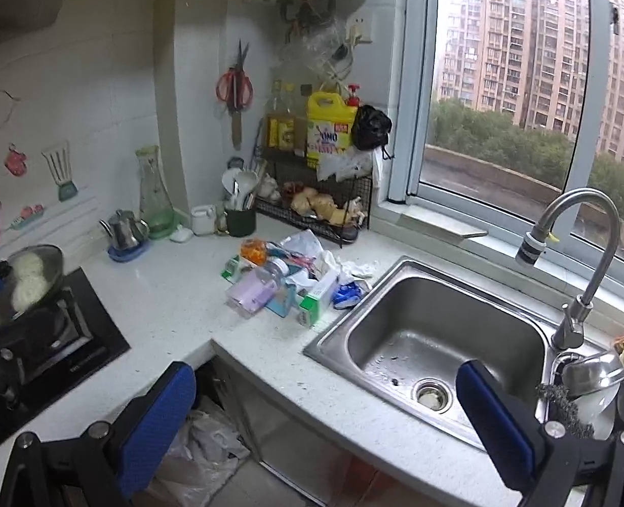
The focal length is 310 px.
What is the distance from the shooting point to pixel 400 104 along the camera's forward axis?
75.1 cm

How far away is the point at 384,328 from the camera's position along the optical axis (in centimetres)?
75.5

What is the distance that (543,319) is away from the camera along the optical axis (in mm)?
573

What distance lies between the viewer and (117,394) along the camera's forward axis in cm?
41.5

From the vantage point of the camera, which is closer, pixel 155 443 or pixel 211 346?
pixel 155 443

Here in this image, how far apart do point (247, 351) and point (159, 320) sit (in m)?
0.213

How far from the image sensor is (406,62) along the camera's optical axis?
681mm

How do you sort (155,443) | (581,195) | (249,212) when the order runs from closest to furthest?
(155,443)
(581,195)
(249,212)

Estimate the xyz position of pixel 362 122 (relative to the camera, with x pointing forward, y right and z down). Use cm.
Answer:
(70.5, 12.1, -32.4)

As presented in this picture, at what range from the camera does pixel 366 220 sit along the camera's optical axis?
2.982 feet

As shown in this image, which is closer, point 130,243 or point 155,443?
point 155,443

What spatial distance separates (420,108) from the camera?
2.428ft

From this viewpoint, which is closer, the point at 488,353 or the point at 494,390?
the point at 494,390

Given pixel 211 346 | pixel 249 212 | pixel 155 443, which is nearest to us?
pixel 155 443

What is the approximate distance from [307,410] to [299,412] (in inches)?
1.00

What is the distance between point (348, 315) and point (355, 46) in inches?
26.87

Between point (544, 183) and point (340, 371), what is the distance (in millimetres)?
714

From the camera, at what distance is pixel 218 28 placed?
2.242 ft

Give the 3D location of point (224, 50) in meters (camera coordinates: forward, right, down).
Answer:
(0.722, -0.256, -0.583)

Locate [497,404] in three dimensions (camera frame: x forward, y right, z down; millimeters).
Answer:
(73, 56, 45)

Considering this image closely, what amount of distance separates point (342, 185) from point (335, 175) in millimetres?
65

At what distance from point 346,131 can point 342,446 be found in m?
0.694

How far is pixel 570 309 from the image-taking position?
465mm
